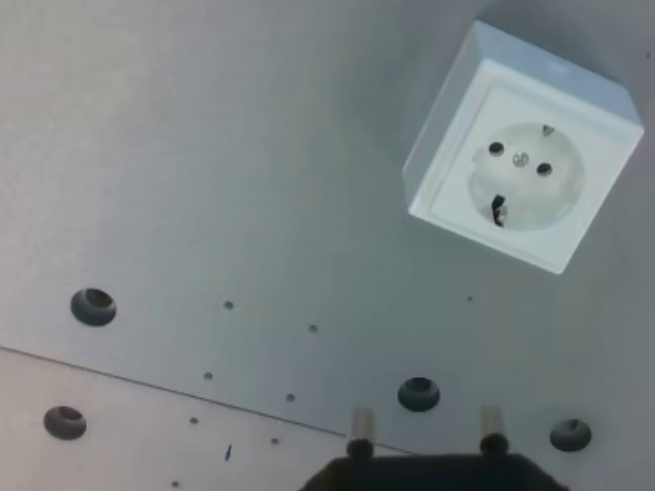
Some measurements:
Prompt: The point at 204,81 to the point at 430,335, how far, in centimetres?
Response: roughly 13.7 cm

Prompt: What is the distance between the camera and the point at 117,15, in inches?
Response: I'd estimate 16.1 in.

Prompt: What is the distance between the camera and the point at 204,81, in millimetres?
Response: It's roughly 415 mm from the lens.

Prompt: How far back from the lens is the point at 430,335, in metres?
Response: 0.454 m or so.

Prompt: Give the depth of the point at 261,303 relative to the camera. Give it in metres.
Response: The camera is 0.453 m from the point at 261,303.

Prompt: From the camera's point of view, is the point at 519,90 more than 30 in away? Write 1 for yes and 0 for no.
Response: 0

